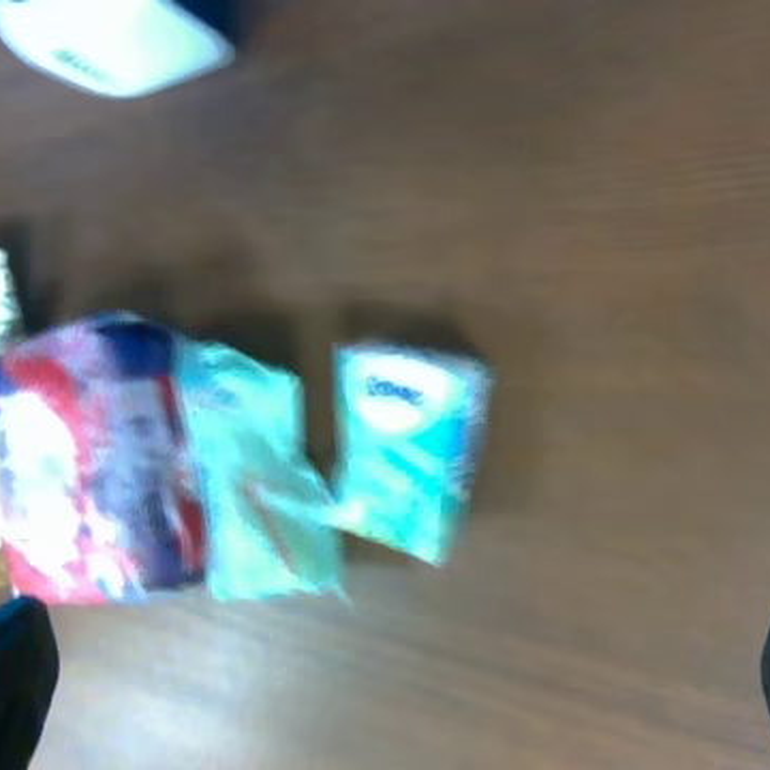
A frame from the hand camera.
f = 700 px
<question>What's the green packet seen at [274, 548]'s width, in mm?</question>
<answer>Somewhere near 48 millimetres.</answer>
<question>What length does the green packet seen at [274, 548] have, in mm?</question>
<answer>Maybe 105 millimetres.</answer>
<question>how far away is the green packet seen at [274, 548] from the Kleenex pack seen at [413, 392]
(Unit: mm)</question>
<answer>Straight line: 97 millimetres.</answer>
